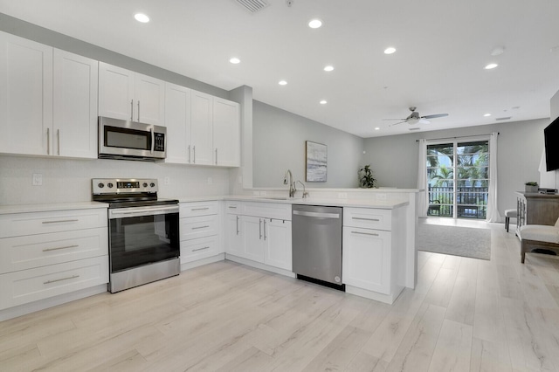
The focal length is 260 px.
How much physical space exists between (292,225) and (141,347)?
177cm

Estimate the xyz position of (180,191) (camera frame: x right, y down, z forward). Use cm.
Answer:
(-148, 8, 391)

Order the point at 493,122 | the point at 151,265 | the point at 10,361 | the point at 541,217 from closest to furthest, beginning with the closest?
1. the point at 10,361
2. the point at 151,265
3. the point at 541,217
4. the point at 493,122

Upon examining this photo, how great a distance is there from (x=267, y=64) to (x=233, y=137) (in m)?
1.27

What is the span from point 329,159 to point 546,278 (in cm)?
516

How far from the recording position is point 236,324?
83.4 inches

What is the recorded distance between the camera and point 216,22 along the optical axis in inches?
104

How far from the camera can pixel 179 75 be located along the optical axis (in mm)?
3920

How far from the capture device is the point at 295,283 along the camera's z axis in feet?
9.74

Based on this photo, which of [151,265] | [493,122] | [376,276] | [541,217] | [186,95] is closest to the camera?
[376,276]

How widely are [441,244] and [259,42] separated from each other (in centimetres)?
446

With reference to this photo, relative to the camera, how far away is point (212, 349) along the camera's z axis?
70.9 inches

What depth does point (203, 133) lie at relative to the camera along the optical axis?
3879mm

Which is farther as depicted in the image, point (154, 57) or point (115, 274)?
point (154, 57)

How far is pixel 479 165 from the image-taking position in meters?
7.70

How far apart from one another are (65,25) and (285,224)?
10.3 ft

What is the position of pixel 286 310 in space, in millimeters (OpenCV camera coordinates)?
(59, 1116, 2350)

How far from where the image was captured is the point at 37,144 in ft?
8.14

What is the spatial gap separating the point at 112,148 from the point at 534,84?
20.8 feet

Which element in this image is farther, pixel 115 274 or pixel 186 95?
pixel 186 95

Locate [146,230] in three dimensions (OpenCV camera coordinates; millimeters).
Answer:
(-1502, 507, 2955)

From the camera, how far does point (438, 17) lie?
257 cm

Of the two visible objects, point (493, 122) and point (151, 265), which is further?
point (493, 122)
